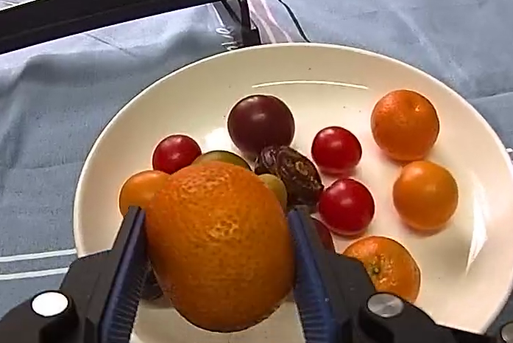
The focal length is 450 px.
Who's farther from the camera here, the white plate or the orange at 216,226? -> white plate
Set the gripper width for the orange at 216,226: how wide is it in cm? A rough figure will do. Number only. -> 3
